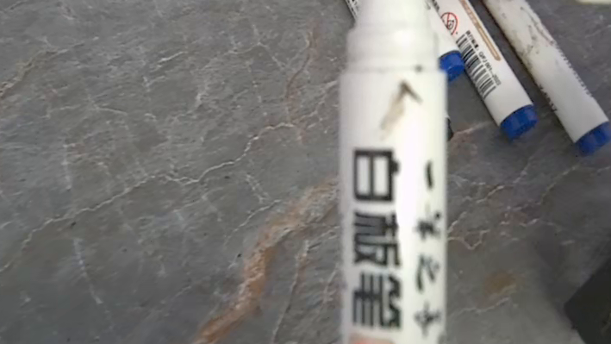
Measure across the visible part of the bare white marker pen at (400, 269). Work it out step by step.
Real size ≈ 1.2 cm
Opposite edges: (342, 269), (444, 270)
Size in the image = √((444 − 342)² + (270 − 269)²) = 102 px
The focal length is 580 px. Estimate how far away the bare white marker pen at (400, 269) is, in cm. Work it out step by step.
Distance from the camera = focal length × real size ÷ size in the image = 580 × 1.2 ÷ 102 = 6.8 cm
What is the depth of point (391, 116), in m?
0.066
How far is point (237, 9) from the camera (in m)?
0.225
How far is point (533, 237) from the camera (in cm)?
20.3
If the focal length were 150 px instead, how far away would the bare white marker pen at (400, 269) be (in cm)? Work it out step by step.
Distance from the camera = focal length × real size ÷ size in the image = 150 × 1.2 ÷ 102 = 1.8 cm
